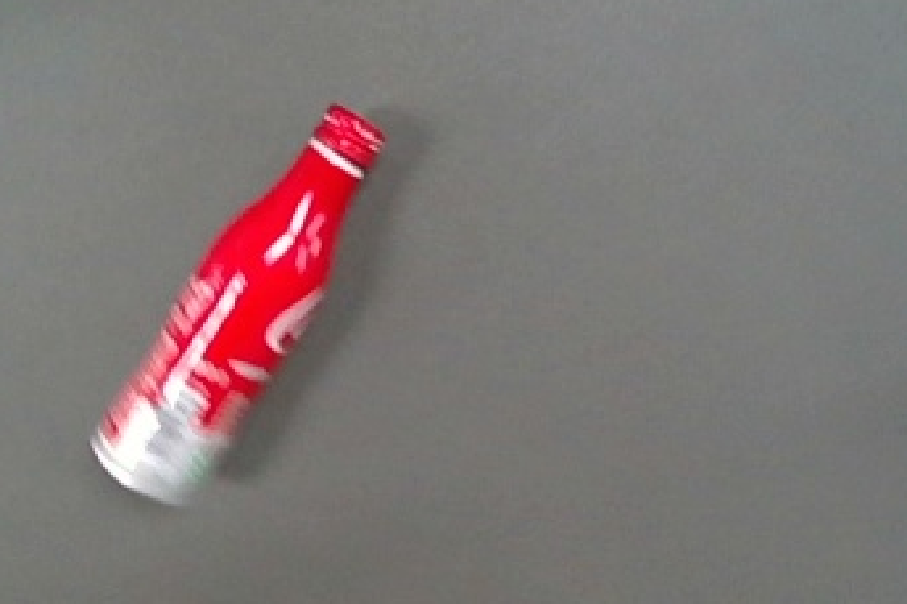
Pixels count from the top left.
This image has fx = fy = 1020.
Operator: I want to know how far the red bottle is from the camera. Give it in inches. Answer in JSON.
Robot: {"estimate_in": 16.3}
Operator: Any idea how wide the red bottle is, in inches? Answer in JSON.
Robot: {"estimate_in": 2.0}
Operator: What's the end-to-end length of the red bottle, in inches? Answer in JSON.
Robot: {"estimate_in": 7.4}
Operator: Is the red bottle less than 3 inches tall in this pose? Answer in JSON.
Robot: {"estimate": true}
